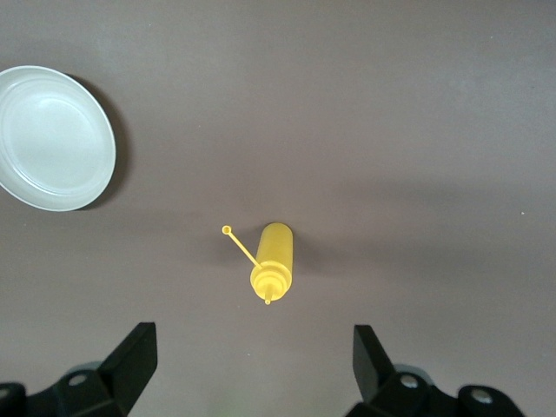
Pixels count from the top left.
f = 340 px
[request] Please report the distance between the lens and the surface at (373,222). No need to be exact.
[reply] 50 centimeters.
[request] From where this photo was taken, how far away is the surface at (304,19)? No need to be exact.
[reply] 43 centimeters.
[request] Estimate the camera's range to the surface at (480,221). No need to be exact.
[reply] 49 centimeters.
